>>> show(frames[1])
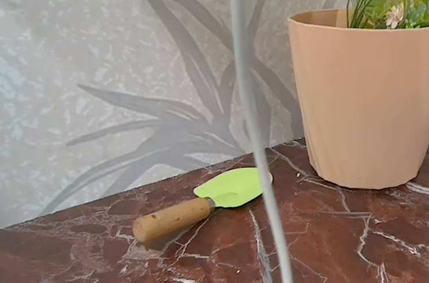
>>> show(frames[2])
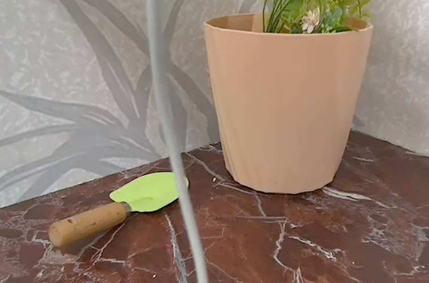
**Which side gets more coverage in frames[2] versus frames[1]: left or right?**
right

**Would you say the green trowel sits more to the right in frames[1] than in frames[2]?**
yes

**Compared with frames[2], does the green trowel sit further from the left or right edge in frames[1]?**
left

